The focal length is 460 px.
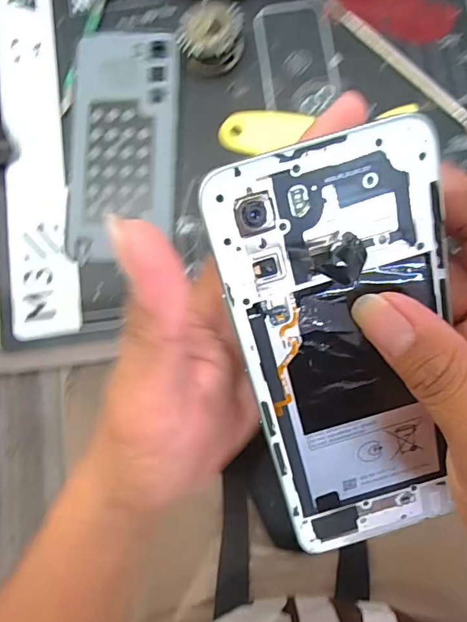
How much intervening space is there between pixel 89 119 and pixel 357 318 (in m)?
0.24

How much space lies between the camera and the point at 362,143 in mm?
140

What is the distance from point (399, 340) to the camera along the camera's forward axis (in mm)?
151

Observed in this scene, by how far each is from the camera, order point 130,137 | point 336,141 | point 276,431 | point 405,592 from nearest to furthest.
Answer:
1. point 336,141
2. point 276,431
3. point 130,137
4. point 405,592

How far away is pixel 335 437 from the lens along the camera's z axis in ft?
0.59

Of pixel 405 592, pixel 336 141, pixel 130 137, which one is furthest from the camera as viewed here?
pixel 405 592

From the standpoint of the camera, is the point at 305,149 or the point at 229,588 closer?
the point at 305,149

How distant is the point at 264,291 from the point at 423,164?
64 millimetres

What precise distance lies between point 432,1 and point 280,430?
313 millimetres

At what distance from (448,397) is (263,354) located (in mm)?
61

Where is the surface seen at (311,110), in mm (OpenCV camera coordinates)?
(52, -134, 310)

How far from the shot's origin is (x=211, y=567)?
43.7 centimetres

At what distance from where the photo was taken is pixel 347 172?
0.14 metres

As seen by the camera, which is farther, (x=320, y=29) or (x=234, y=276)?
(x=320, y=29)

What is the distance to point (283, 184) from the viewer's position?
0.467 ft

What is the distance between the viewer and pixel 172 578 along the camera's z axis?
0.42 m

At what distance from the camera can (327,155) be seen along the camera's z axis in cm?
14.1

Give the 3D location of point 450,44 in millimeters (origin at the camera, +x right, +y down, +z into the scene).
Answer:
(144, -177, 308)

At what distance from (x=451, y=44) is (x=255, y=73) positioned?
13.1cm

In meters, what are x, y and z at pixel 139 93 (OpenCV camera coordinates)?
(-0.063, -0.145, 0.309)

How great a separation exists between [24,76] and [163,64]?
10.0 cm

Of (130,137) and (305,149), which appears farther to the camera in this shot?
(130,137)

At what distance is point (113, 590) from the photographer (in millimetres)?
224
